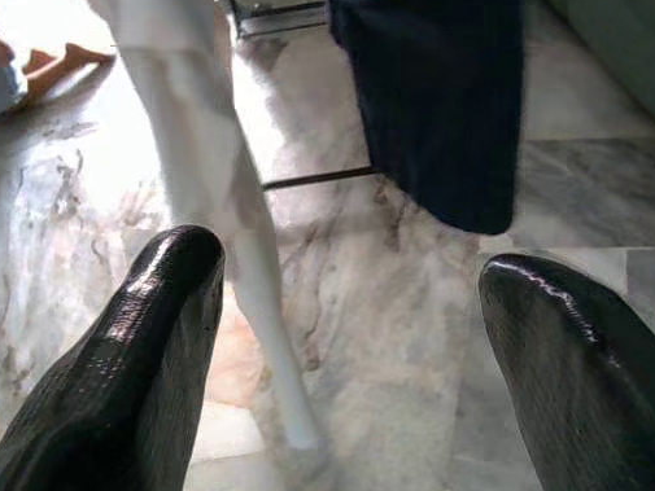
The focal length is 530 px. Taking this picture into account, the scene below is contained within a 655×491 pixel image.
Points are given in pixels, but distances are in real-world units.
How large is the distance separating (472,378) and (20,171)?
43.83 inches

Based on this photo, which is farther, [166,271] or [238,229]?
[238,229]

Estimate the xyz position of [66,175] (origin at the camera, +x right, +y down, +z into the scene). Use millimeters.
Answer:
(-606, -163, 1217)

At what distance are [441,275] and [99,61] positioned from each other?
121.1 cm

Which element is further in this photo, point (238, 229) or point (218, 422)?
point (218, 422)

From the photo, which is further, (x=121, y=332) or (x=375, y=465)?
(x=375, y=465)

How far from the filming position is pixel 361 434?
78.8 cm

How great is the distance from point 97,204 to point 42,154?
27.3 centimetres

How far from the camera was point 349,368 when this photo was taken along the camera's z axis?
0.852 m

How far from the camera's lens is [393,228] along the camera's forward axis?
1.021m

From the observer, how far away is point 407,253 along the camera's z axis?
38.56 inches

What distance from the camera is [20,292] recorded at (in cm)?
100.7

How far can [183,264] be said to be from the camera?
8.3 centimetres

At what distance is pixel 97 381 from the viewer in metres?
0.059

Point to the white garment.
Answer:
[201, 117]

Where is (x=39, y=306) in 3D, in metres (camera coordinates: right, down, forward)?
(-0.537, 0.114, 0.982)

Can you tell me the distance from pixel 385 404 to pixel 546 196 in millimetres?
526

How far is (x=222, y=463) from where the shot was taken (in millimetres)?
781
